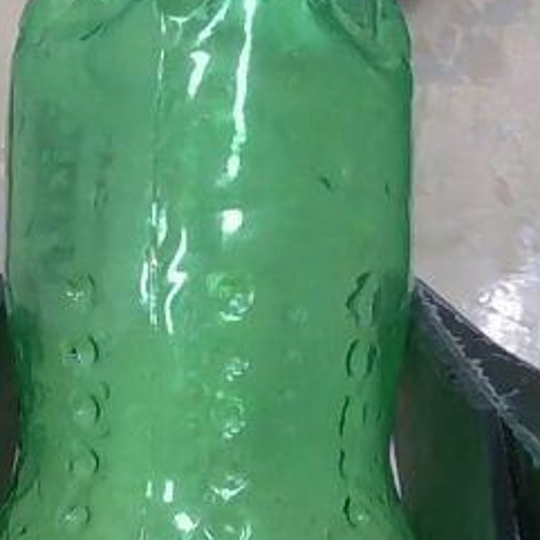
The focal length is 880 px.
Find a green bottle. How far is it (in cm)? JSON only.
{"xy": [200, 527], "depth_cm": 9.6}
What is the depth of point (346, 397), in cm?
10.6
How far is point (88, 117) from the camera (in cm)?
11.0
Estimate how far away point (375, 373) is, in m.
0.110
